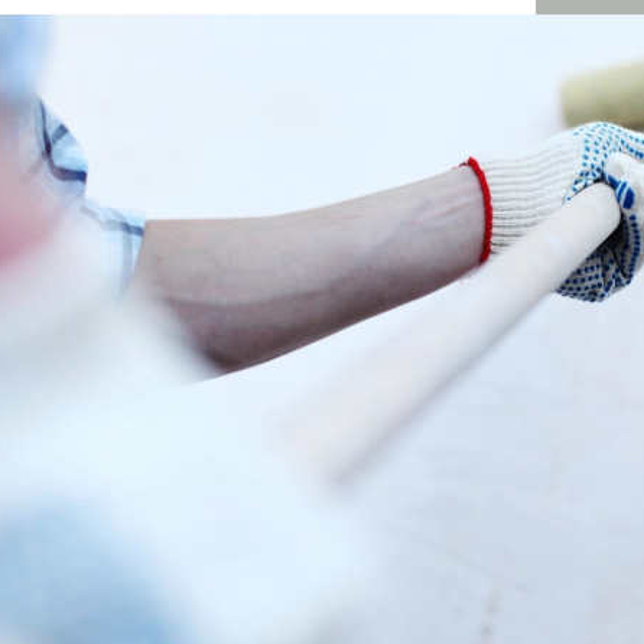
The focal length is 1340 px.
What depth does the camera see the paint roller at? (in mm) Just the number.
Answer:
806
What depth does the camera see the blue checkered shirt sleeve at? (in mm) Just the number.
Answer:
901
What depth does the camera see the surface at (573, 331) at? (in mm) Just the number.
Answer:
1265
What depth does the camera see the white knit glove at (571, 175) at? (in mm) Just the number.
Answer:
976
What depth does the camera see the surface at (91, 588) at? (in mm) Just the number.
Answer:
579
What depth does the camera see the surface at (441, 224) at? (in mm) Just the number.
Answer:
984
